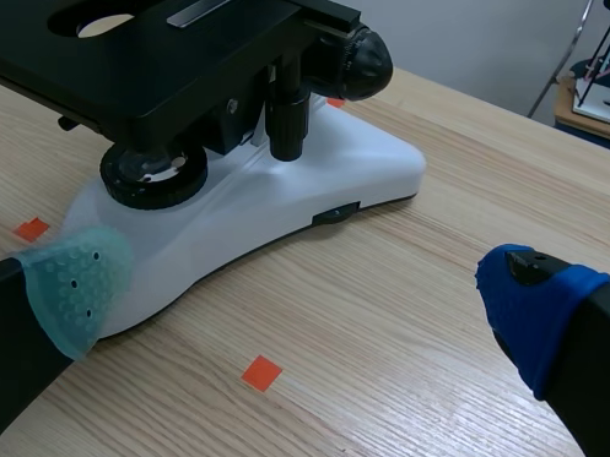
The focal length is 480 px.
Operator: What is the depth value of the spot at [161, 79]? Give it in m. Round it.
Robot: about 0.20 m
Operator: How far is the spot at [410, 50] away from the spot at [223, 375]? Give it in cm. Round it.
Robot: about 121 cm
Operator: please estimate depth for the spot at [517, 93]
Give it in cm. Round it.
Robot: about 145 cm
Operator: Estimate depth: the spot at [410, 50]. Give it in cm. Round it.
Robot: about 131 cm
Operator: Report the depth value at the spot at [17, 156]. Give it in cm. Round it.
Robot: about 43 cm
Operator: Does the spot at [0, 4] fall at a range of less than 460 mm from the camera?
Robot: yes
